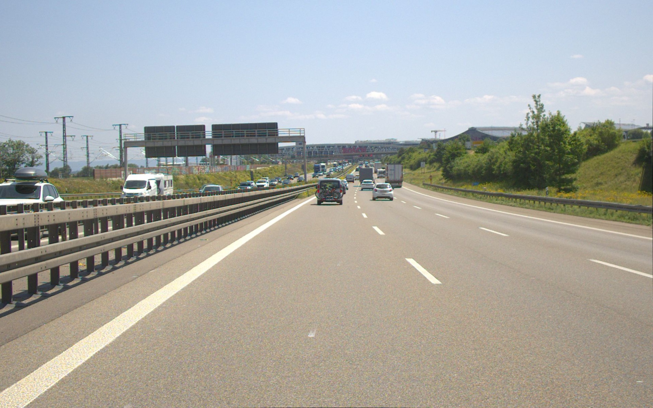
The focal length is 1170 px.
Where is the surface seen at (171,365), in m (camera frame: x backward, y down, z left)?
(-9.70, 1.37, 1.27)

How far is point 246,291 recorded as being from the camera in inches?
640

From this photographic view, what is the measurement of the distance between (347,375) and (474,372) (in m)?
1.04

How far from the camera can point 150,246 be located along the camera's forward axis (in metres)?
25.0

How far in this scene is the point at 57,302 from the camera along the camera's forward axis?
578 inches

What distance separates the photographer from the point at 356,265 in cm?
2145

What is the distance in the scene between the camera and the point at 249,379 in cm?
896

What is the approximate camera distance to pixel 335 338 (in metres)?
11.4

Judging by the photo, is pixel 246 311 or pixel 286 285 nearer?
pixel 246 311

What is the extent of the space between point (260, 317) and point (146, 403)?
17.1 feet

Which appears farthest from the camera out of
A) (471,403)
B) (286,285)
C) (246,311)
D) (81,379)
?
(286,285)

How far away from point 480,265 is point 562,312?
8.00 metres

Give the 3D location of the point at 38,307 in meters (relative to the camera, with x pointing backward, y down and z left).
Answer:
(-14.08, 1.29, 3.45)

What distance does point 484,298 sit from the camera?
51.2ft

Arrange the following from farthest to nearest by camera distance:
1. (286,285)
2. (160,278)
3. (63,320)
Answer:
1. (160,278)
2. (286,285)
3. (63,320)

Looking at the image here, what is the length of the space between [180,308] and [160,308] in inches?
9.4

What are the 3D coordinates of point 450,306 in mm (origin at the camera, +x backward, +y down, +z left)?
(-14467, 1311, -1567)

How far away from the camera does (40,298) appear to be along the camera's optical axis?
15.3m

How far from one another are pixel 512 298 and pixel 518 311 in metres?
1.66

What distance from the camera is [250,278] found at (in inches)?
725

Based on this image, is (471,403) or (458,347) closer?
(471,403)

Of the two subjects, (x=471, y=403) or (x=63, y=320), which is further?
(x=63, y=320)

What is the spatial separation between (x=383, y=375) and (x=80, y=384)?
235 cm
